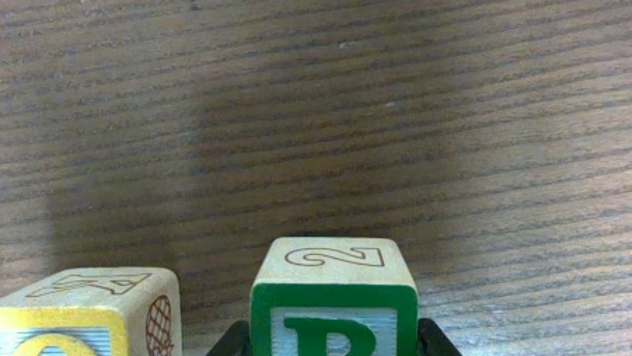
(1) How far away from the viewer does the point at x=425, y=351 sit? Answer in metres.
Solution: ~0.079 m
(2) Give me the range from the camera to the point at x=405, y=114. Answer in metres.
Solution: ~0.110 m
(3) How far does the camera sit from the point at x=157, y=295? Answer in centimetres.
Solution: ~10.1 cm
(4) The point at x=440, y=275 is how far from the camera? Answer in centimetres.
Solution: ~11.3 cm
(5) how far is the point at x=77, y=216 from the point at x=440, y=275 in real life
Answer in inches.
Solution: ~3.6 in
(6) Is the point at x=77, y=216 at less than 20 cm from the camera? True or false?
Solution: True
